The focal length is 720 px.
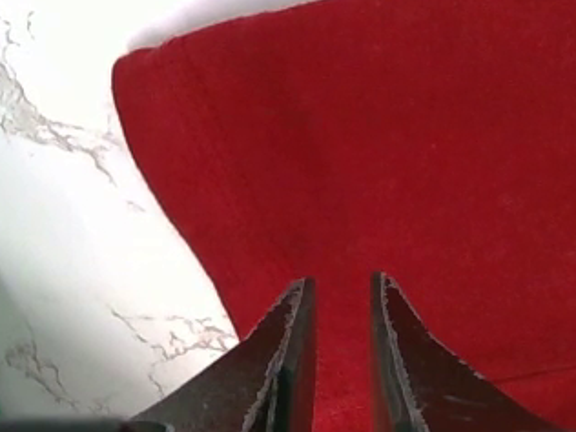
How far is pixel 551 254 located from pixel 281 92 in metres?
0.079

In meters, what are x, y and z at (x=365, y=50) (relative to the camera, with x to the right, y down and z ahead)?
(0.019, -0.040, 0.172)

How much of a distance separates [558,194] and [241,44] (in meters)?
0.087

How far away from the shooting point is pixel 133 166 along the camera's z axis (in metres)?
0.197

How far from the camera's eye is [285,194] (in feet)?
0.615

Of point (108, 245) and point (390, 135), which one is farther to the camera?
point (108, 245)

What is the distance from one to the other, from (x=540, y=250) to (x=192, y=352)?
0.102m

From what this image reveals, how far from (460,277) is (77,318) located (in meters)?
0.112

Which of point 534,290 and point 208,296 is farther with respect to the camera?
point 208,296

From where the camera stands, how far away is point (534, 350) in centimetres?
18.4

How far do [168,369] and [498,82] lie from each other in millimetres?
123

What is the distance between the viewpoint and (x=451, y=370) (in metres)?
0.095

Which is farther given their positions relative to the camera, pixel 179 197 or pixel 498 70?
pixel 179 197

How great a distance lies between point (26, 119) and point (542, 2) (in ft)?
0.453

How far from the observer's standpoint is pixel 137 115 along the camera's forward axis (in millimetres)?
192

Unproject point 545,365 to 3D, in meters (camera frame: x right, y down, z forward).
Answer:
(0.068, 0.040, 0.184)

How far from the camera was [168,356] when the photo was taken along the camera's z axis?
21.2 centimetres

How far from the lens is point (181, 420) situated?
0.079m

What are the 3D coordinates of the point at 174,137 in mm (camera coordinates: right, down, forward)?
(-30, -21, 191)

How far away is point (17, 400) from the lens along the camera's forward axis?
0.749ft

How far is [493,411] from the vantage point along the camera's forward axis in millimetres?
80
